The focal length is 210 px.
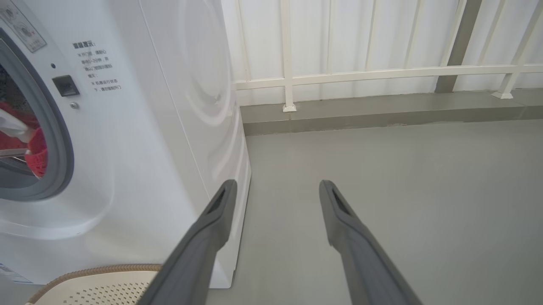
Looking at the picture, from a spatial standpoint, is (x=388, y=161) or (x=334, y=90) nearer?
(x=388, y=161)

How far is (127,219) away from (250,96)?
896 millimetres

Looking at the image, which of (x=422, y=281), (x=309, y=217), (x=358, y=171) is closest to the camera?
(x=422, y=281)

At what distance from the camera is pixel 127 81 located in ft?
0.63

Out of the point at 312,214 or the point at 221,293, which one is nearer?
the point at 221,293

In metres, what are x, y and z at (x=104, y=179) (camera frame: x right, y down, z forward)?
(-0.233, 0.039, 0.285)

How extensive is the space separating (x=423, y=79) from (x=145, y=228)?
1316 mm

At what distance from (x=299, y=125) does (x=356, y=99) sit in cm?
36.1

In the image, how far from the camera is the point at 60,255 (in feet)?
1.21

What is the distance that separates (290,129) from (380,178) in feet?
1.50

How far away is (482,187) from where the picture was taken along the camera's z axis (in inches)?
23.60

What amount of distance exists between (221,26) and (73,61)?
14.27 inches

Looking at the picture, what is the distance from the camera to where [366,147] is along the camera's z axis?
834 millimetres

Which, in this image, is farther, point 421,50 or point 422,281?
point 421,50

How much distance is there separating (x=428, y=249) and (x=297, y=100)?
868mm

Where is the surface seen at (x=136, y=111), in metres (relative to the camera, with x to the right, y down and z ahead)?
(-0.137, -0.041, 0.209)

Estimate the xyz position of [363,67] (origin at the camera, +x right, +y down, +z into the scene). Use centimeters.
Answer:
(45.0, -40.8, 100.6)

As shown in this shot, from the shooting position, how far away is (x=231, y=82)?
0.55m

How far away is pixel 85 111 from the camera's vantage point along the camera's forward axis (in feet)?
0.76

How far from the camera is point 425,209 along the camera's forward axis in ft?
1.85

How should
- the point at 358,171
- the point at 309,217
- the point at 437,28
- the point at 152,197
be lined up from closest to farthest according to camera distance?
the point at 152,197 < the point at 309,217 < the point at 358,171 < the point at 437,28

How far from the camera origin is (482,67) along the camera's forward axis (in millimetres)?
905

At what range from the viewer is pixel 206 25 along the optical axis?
369mm
